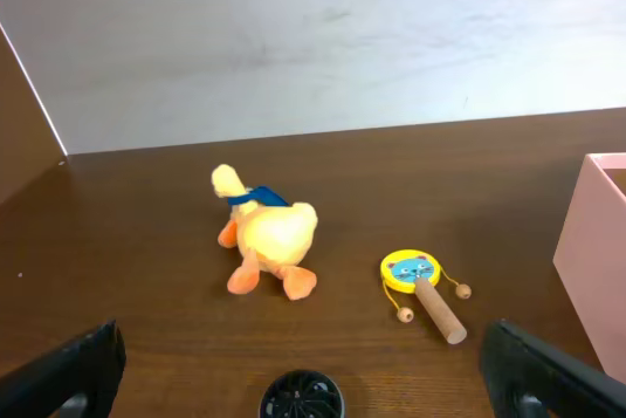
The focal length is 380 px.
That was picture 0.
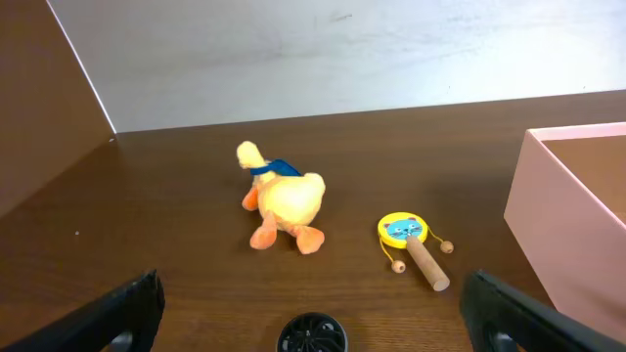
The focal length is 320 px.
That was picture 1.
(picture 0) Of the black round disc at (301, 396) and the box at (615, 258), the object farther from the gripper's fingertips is the box.
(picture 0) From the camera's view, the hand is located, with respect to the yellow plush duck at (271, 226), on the right.
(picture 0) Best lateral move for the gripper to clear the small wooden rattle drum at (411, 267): left.
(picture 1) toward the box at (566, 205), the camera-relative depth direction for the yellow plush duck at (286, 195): closer
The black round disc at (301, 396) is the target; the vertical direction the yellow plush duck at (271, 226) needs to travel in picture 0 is down.
